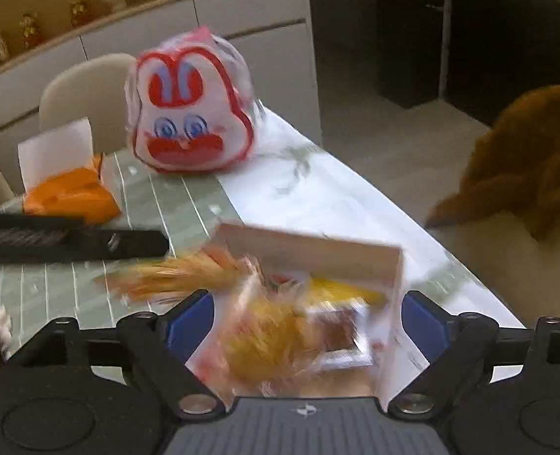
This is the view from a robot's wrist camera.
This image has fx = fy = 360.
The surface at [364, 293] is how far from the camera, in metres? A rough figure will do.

0.36 metres

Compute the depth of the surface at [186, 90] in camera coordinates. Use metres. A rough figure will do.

0.49 metres

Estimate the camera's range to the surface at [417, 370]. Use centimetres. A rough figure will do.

31 centimetres

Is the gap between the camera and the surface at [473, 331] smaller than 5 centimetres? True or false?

False

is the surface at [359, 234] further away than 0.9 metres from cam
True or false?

False

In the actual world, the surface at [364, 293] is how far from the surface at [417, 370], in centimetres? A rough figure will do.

10 centimetres

